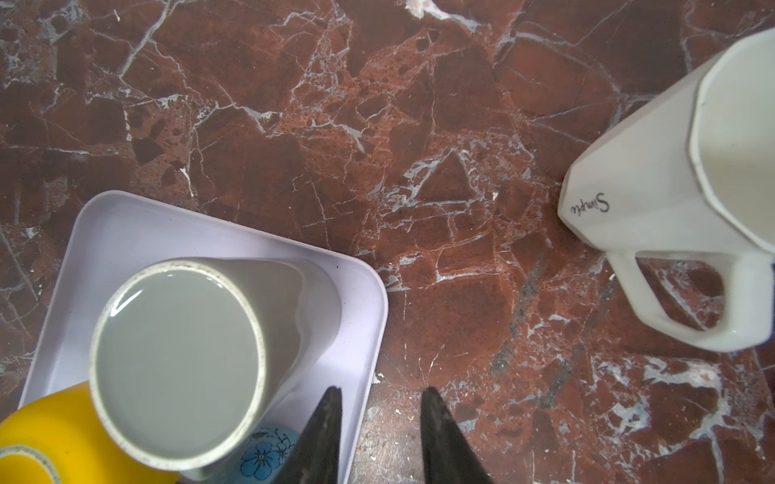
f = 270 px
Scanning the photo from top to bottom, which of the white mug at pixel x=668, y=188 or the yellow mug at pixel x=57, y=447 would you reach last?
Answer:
The yellow mug
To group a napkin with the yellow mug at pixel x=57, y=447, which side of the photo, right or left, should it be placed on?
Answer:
Left
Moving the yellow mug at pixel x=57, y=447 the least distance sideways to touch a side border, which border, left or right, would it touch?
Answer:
Left
